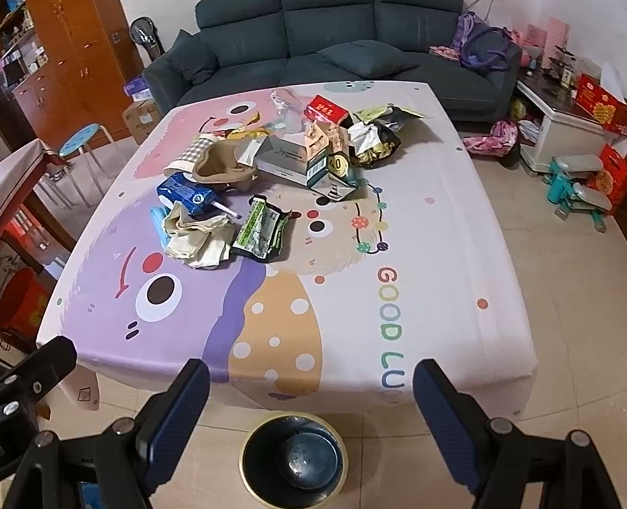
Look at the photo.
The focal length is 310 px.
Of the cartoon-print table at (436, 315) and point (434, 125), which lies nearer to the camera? the cartoon-print table at (436, 315)
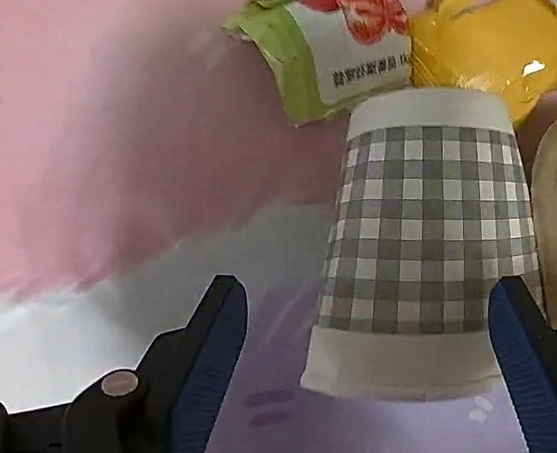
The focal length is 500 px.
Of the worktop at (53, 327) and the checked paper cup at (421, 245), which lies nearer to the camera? the checked paper cup
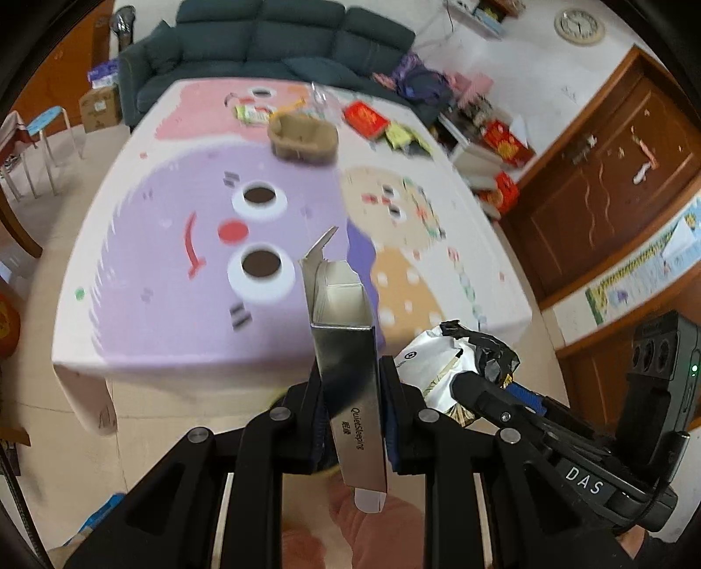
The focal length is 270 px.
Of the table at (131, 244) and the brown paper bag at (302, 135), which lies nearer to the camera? the table
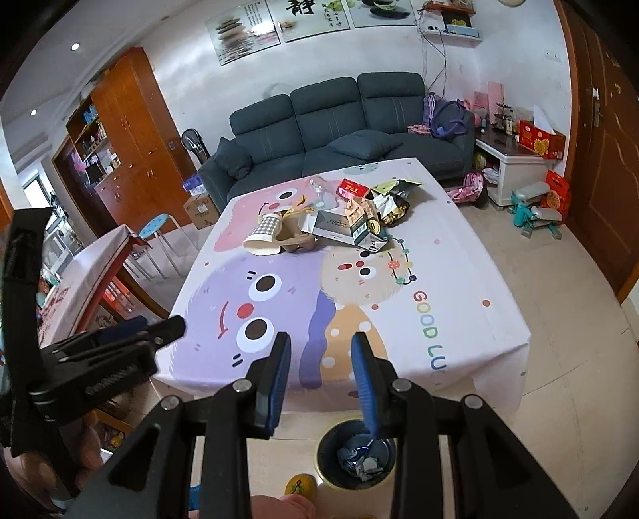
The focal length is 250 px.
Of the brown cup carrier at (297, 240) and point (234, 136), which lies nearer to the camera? the brown cup carrier at (297, 240)
